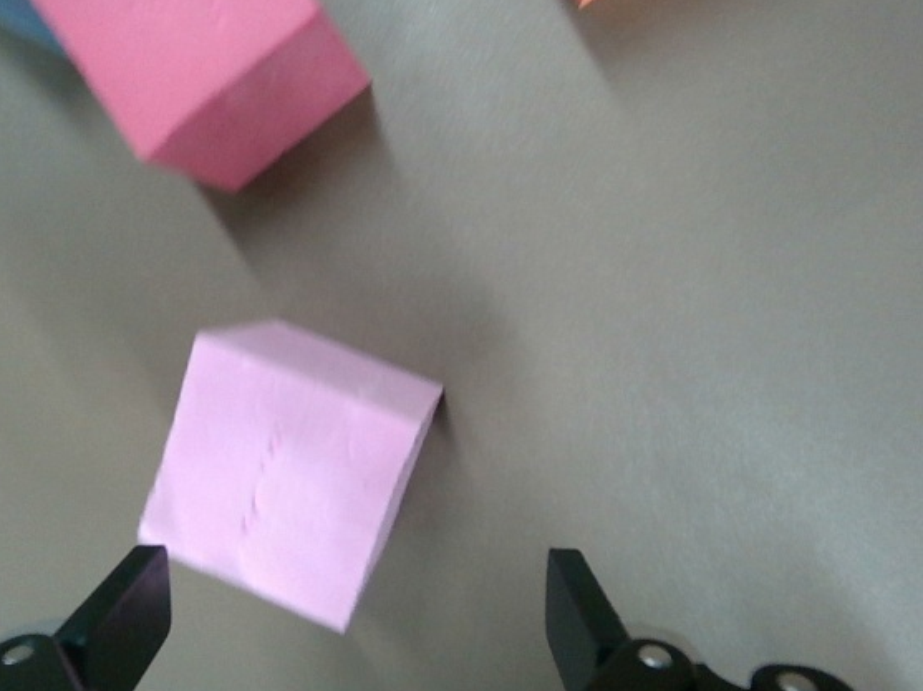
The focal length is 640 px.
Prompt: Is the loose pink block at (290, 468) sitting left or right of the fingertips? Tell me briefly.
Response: My answer: left.

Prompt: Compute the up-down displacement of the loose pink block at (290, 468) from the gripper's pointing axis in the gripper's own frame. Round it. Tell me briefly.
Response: I'd say 0.03 m up.

